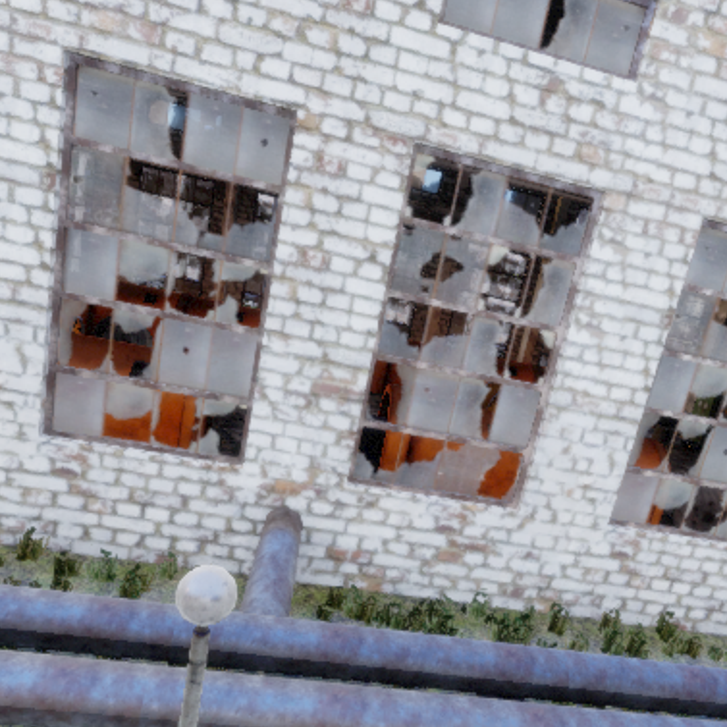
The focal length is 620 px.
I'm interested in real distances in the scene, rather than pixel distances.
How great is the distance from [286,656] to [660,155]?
27.7ft

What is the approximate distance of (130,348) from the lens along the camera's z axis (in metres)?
12.9

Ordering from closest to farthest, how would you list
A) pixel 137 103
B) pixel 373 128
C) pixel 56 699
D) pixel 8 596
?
pixel 56 699
pixel 8 596
pixel 373 128
pixel 137 103

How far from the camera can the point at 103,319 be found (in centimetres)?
2054

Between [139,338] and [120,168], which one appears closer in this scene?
[139,338]

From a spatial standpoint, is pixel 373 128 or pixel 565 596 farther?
pixel 565 596

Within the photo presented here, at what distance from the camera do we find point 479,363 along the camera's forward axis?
23.8 m

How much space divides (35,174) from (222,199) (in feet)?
60.2

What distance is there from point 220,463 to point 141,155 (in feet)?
14.5

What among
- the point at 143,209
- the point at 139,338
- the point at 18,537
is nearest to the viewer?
the point at 18,537

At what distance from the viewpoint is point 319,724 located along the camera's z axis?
539 cm

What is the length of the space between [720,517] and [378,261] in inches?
403

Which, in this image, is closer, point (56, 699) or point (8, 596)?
point (56, 699)

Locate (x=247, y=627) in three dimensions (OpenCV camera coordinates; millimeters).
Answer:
(-1211, 2844, 6464)

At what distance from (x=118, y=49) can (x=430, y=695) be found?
857 cm

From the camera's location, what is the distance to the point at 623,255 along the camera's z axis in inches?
362

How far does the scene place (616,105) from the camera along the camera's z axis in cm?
885

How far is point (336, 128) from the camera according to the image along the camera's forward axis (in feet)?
28.9

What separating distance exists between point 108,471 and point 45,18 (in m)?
5.92

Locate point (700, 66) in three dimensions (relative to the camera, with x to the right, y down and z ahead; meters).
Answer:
(4.82, -4.15, 8.80)

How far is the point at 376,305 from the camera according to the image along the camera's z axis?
922cm

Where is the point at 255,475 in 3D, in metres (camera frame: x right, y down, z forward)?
(-1.62, 1.78, 9.59)

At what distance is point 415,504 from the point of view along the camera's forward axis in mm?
9759
